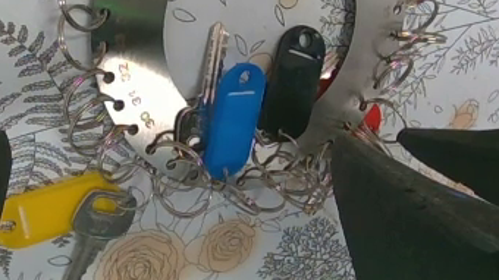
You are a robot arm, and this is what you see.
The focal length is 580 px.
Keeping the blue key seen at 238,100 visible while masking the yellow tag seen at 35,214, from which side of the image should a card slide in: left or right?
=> left
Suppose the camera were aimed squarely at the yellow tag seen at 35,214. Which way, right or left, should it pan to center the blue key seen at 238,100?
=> right
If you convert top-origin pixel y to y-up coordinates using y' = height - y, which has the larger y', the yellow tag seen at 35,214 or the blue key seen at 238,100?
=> the blue key
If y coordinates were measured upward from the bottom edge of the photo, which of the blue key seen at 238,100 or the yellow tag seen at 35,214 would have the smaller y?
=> the yellow tag
